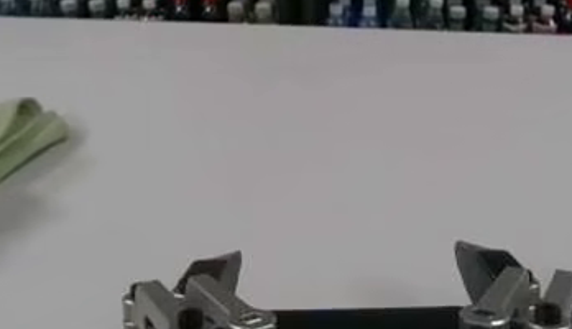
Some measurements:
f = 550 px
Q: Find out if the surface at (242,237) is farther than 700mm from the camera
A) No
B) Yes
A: A
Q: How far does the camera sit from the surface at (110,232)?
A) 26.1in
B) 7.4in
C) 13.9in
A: C
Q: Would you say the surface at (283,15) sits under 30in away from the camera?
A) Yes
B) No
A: B
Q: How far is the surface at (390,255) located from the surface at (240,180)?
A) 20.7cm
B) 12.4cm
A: B
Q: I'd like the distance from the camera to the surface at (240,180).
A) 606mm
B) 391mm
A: B
